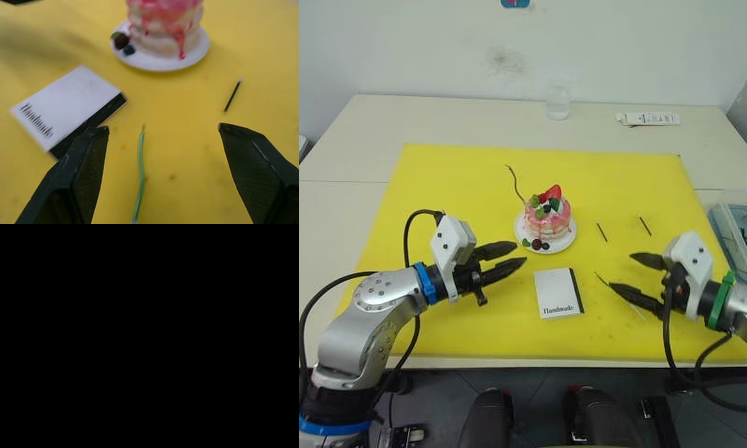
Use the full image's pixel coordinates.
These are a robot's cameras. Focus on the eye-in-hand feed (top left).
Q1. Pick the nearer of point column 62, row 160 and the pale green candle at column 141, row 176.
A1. point column 62, row 160

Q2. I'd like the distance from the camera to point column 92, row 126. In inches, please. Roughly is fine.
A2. 7 inches.

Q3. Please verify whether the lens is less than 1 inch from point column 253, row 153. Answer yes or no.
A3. No.

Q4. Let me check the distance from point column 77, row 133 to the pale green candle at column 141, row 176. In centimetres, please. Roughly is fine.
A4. It's about 7 centimetres.

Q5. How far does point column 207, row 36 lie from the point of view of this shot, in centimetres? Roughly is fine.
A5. Approximately 22 centimetres.

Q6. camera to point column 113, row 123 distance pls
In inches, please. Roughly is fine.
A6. The camera is 7 inches from point column 113, row 123.

